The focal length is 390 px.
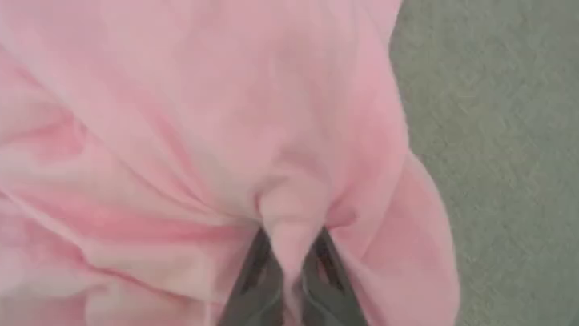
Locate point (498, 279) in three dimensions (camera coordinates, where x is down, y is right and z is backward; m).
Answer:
(0.054, 0.096, -0.177)

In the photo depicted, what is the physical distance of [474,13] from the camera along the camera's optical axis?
0.679ft

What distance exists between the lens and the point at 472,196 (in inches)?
7.08

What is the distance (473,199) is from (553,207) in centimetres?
5.1

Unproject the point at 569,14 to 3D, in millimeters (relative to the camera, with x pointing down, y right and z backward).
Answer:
(-89, 167, -228)

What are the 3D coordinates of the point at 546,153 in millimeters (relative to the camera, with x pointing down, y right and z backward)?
(-5, 132, -198)

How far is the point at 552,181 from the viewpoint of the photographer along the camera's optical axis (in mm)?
196

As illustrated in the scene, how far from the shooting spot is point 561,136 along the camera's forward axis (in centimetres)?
20.4

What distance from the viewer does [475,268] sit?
174 millimetres

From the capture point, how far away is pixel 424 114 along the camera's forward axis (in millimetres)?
181

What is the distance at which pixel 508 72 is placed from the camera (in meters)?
0.202

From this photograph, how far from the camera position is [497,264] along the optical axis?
0.584 feet

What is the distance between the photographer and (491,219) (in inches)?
7.13
